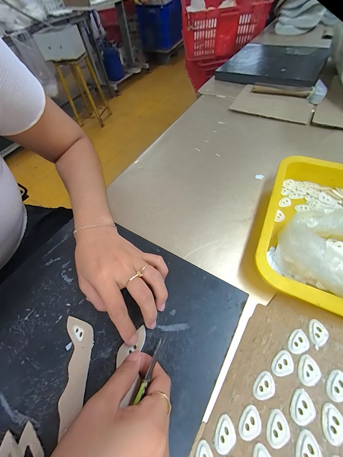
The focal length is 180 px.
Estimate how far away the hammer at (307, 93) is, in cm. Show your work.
Opposite edges: (252, 92), (327, 87)
Physical span parallel to the image plane ≈ 21.6 cm
Apparent span = √((327 - 252)² + (92 - 87)²) = 75 px
Distance = focal length · physical span / apparent span = 180 · 21.6 / 75 = 51.8 cm
